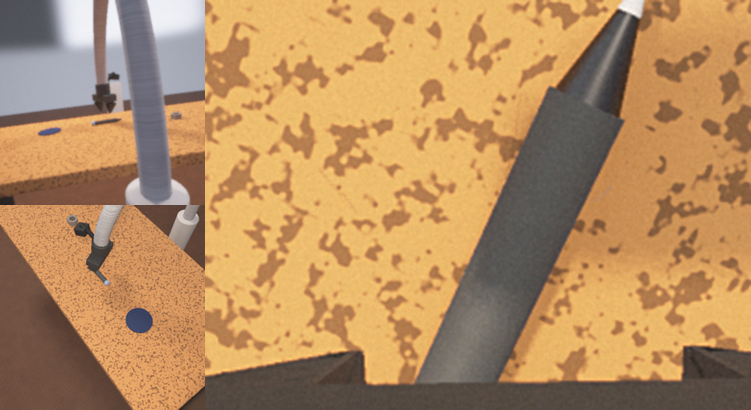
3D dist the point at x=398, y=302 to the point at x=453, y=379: 0.026 m
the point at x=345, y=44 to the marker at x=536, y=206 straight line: 0.056 m
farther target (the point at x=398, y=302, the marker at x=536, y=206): The point at x=398, y=302
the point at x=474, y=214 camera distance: 0.176 m
